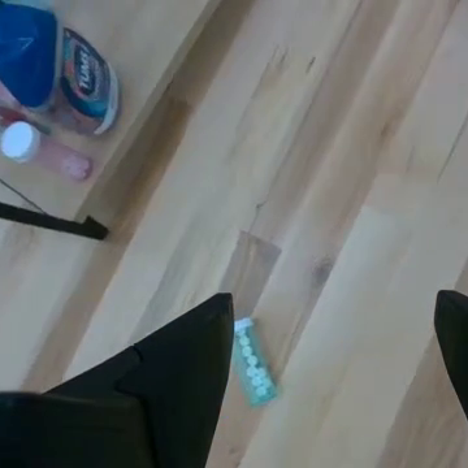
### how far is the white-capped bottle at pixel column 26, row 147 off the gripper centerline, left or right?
0.195 m left, approximately.

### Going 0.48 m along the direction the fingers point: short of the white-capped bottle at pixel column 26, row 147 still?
No.

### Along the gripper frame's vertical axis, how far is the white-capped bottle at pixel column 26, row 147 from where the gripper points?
Go 0.016 m up.

